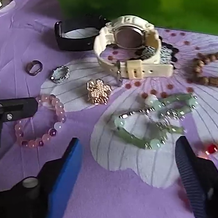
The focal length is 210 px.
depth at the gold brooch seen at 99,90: 183 millimetres
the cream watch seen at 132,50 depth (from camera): 220 millimetres
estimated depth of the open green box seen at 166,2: 197 millimetres
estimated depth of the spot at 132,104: 181 millimetres
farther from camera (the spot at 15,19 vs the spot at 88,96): the spot at 15,19
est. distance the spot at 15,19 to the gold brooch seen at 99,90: 287 millimetres
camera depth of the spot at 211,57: 182 millimetres
